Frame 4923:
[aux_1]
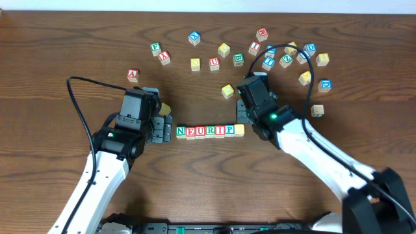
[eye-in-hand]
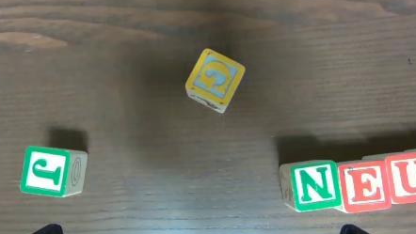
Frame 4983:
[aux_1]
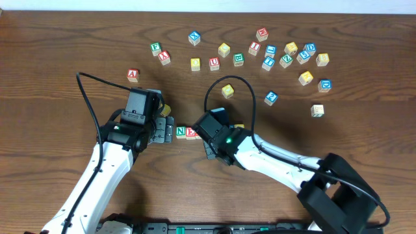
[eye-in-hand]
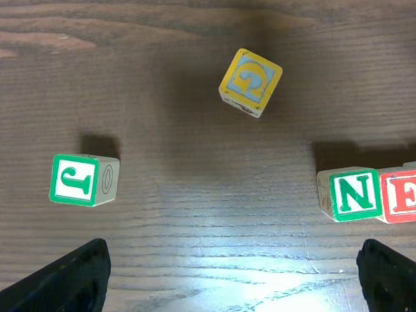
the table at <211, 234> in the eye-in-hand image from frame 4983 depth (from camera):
20.1 cm
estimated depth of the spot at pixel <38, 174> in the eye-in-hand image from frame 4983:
21.8 cm
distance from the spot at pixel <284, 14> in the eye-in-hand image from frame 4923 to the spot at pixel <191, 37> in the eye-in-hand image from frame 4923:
7.3 cm
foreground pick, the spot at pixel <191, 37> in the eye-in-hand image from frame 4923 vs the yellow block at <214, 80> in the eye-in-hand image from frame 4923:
The yellow block at <214, 80> in the eye-in-hand image from frame 4923
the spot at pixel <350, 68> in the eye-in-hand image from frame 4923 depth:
23.2 cm
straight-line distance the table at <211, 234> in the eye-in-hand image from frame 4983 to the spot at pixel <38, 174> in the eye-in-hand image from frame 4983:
13.5 cm
